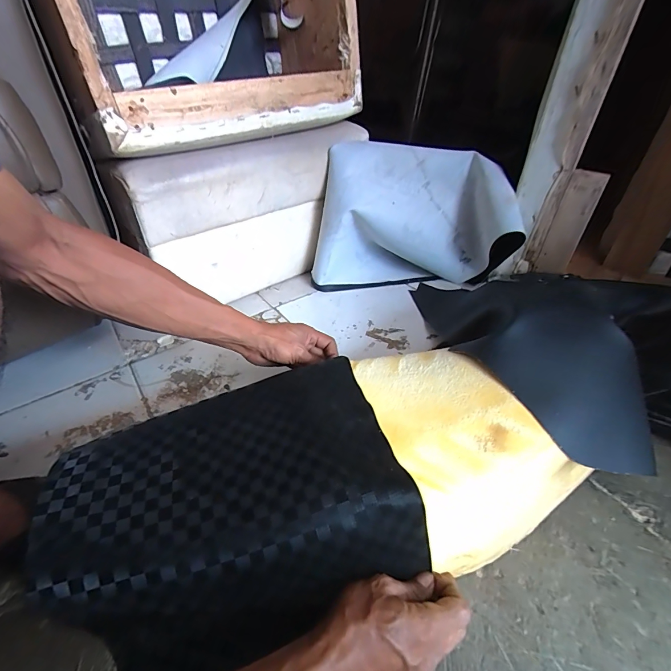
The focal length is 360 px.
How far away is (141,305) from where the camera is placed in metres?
0.399

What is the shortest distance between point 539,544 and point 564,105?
679 millimetres

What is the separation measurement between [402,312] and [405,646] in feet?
1.864

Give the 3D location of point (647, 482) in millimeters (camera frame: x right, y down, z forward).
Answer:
(406, 191, 478)

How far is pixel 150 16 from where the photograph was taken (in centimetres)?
65.8

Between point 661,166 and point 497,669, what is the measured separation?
947 mm

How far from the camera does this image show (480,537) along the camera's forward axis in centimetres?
37.0

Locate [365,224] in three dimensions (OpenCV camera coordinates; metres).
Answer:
(0.060, -0.232, 0.753)

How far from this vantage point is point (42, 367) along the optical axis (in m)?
0.617

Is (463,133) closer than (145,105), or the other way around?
(145,105)

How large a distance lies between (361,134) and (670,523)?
81.0 centimetres

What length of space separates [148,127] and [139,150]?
36 millimetres

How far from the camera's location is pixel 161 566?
29.4cm

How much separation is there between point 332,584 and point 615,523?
1.172 feet

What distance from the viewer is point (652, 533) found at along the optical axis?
0.428m

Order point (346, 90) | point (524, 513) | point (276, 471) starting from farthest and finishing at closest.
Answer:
point (346, 90) > point (524, 513) > point (276, 471)

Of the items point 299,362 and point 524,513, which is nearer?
point 524,513

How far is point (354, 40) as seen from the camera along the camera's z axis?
2.229ft

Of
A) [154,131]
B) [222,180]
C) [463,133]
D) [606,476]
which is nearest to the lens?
[606,476]

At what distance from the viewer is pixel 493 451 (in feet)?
1.250

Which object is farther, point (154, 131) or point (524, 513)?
point (154, 131)

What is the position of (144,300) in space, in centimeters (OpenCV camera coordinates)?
(-21.6, -4.0, 40.0)

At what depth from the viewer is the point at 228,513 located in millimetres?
318
